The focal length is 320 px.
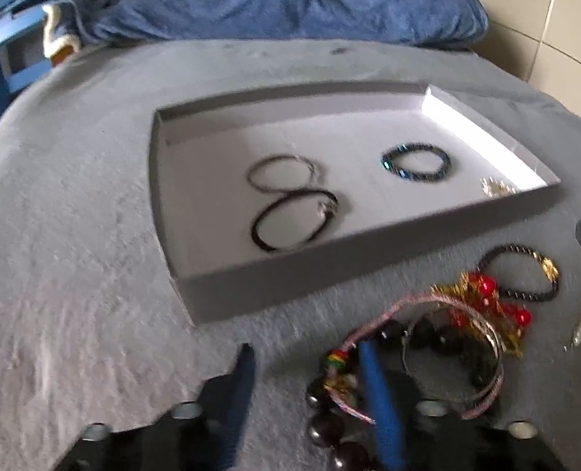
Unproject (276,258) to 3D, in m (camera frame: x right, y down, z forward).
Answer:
(-0.005, 0.009, 0.120)

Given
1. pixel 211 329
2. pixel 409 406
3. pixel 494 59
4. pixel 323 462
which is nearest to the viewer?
pixel 409 406

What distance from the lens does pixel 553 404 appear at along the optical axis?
0.100 m

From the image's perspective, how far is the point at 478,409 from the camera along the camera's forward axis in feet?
0.323

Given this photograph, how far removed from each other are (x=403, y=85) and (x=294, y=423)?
327mm

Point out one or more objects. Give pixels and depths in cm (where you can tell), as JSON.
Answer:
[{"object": "large dark-bead bracelet", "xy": [336, 442]}, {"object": "pearl hair pin", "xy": [579, 324], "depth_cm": 13.1}, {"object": "black-gold bead bracelet", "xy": [523, 273]}, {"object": "blue-black beaded bracelet", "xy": [416, 161]}, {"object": "grey bed", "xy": [54, 268], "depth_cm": 15.7}, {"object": "grey tray", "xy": [187, 175], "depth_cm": 21.9}]

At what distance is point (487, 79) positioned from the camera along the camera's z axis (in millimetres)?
583

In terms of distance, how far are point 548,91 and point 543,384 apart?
157.9cm

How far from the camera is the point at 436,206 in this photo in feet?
0.666

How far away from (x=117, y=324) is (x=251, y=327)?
0.069 m

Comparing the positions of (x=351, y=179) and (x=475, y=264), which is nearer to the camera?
(x=475, y=264)

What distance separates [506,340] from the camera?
125 millimetres

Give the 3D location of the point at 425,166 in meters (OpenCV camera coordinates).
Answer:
(0.109, -0.059, 0.239)

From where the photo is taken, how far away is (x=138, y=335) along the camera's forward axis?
0.132 metres

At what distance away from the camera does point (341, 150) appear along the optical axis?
0.811 feet

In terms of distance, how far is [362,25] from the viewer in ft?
2.526

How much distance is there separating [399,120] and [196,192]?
0.217m

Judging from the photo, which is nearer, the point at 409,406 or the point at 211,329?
the point at 409,406
